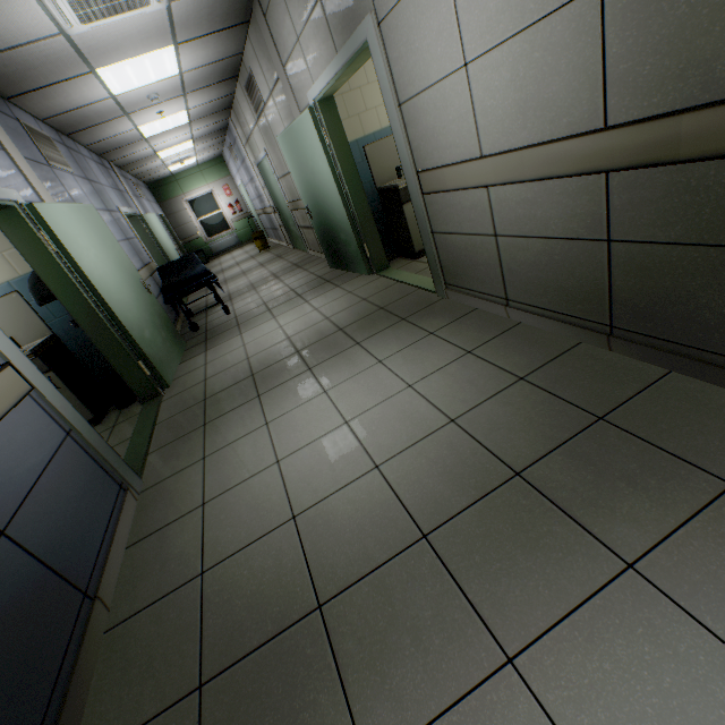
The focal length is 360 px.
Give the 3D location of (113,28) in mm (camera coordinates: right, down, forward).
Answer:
(-2483, -3331, 3619)

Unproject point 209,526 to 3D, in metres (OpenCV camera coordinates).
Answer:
(-0.86, 0.92, 2.04)

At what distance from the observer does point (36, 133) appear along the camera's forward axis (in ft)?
14.8

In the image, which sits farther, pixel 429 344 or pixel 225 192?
pixel 225 192

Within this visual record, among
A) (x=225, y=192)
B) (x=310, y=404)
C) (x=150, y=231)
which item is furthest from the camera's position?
(x=225, y=192)

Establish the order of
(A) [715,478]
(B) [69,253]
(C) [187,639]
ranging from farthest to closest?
(B) [69,253] → (C) [187,639] → (A) [715,478]

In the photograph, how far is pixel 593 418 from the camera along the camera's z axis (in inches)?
68.2

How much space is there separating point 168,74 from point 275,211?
4.32 metres

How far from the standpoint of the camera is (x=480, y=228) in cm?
259

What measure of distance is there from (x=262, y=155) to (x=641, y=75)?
7.84 meters

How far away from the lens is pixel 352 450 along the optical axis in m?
2.15

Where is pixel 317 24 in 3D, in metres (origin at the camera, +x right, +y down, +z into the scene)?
(-0.40, -3.01, 3.22)

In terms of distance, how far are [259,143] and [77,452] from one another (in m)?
7.29

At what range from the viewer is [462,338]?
278cm

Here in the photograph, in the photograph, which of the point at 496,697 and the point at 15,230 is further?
the point at 15,230

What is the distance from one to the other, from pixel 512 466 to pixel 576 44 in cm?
181

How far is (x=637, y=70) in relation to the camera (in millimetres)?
1366

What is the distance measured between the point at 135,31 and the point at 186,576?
17.0 feet

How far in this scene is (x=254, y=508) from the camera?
6.66 feet

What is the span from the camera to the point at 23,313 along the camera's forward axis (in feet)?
12.5

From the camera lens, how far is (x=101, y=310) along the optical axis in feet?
11.6

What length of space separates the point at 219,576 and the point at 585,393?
2035mm

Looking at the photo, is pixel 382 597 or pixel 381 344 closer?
pixel 382 597
